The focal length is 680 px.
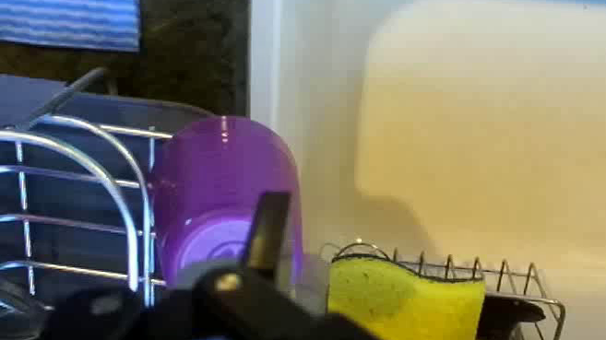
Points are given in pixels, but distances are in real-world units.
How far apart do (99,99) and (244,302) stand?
275mm

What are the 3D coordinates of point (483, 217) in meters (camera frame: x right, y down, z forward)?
(0.177, 0.047, 0.656)

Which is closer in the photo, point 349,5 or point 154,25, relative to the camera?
point 154,25

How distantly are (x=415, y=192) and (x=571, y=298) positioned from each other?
0.592ft

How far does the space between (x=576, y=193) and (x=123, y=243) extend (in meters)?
0.438

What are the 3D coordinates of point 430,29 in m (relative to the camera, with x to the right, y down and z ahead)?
(0.111, -0.123, 0.583)

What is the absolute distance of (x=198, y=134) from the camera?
1.089 ft

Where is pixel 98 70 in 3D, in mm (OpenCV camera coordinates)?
(-111, -54, 374)

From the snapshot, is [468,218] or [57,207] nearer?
[57,207]

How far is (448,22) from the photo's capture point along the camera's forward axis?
57.8cm

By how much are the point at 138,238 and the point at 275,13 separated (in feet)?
0.512

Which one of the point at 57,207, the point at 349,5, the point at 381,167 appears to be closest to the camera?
the point at 57,207

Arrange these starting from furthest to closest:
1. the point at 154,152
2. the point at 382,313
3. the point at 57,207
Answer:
the point at 382,313 > the point at 57,207 > the point at 154,152

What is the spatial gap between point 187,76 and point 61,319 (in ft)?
0.998

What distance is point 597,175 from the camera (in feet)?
2.059

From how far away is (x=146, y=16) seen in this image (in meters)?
0.388

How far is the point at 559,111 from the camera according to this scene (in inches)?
23.73

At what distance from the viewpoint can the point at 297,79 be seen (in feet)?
1.594

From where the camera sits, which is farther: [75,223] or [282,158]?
[75,223]

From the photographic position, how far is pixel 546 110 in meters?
0.603

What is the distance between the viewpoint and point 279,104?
1.451 feet

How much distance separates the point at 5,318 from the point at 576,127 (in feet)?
1.592

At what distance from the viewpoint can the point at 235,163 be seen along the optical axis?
30.4cm
